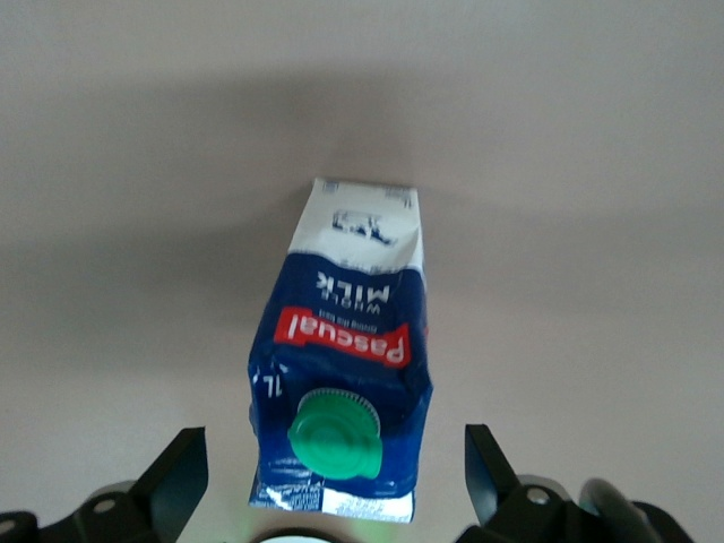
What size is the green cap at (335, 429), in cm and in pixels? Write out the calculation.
True span: about 3.3 cm
Endpoints: (335, 389), (335, 479)
Span in the image = 479 - 389 = 90 px
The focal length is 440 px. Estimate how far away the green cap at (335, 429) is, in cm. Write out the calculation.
Depth = focal length * true span / span in the image = 440 * 3.3 / 90 = 16.1 cm
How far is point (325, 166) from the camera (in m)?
0.310
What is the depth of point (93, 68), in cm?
28.1
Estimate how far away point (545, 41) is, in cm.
26.8
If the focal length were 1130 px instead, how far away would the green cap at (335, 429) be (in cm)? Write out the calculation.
Depth = focal length * true span / span in the image = 1130 * 3.3 / 90 = 41.4 cm
